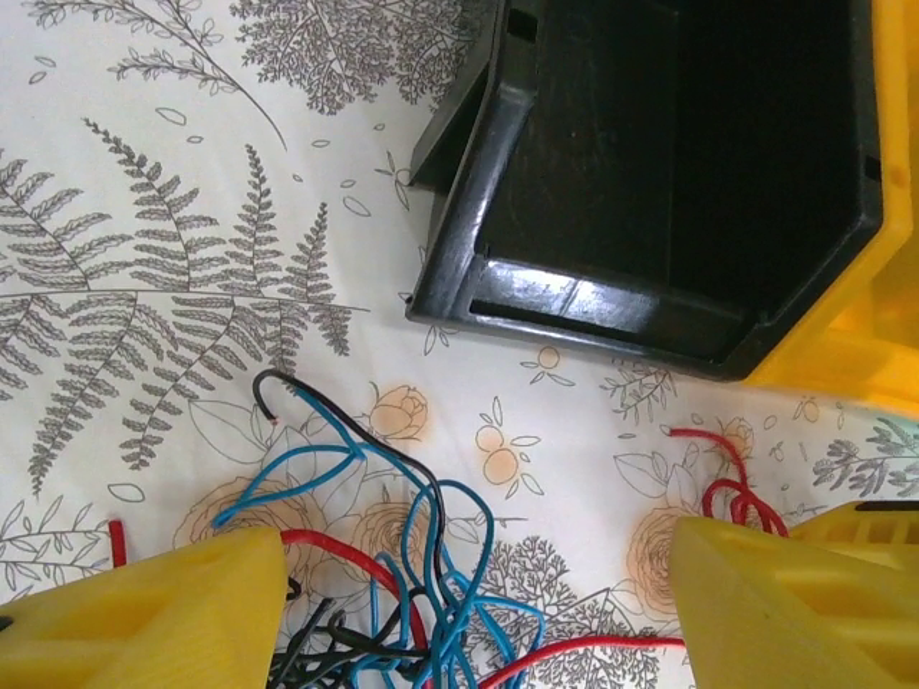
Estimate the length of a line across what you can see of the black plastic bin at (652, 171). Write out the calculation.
Physical span ≈ 13.0 cm
Opposite edges: (435, 189), (879, 189)
Span in pixels = 879 - 435 = 444 px
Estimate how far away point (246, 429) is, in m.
0.161
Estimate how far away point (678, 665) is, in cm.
20.0
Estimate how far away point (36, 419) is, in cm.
14.3
